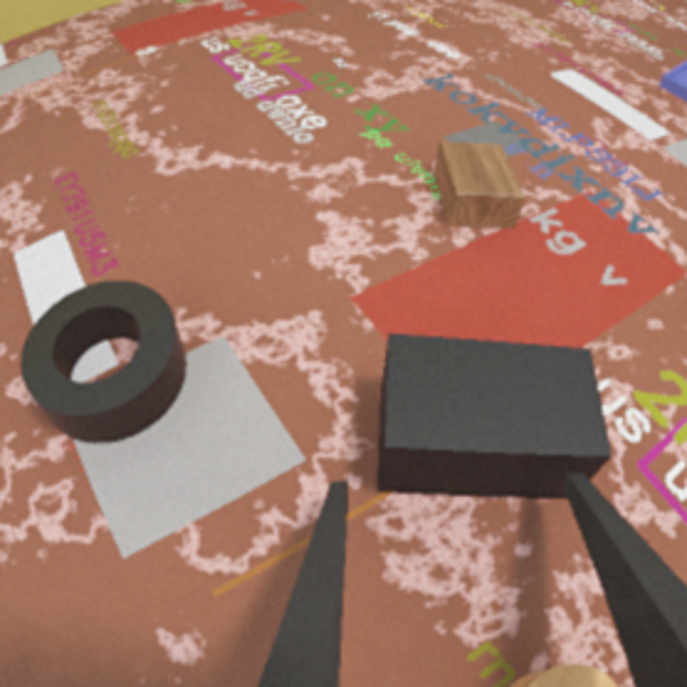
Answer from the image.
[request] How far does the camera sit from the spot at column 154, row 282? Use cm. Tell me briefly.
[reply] The spot at column 154, row 282 sits 22.2cm from the camera.
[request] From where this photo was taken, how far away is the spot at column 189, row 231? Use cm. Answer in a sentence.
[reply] The spot at column 189, row 231 has a depth from the camera of 24.1cm.
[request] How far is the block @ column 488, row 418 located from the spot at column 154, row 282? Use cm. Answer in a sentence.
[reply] A straight line from the block @ column 488, row 418 to the spot at column 154, row 282 would be 14.3cm long.
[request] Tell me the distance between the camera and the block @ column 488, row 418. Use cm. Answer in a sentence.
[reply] From the lens, the block @ column 488, row 418 is about 15.2cm away.
